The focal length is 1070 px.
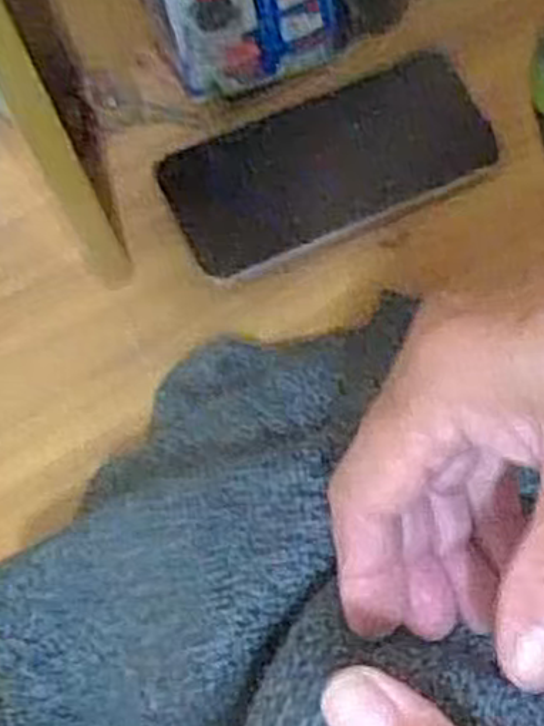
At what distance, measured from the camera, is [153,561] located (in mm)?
324

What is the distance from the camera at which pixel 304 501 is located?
32.2cm

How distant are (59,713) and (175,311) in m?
0.23

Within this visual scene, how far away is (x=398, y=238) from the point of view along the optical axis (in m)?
0.53

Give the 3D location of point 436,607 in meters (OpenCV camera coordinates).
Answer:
(0.045, 0.068, 0.289)

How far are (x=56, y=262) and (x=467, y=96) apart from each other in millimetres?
216

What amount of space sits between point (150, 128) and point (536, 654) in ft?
1.31

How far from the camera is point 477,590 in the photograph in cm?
29.3

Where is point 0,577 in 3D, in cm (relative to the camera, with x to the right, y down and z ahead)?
(-9.1, 7.3, 37.0)

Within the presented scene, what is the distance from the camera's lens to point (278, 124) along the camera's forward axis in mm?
565

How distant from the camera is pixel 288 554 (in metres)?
0.31

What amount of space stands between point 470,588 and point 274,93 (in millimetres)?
340

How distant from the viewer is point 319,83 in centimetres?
56.4

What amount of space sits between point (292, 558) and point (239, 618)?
23mm

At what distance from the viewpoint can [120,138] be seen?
573 mm

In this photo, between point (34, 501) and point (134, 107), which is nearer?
point (34, 501)

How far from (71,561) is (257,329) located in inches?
7.89

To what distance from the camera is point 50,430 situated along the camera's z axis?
51.4 cm

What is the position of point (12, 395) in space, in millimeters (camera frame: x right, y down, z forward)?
(-120, 17, 524)
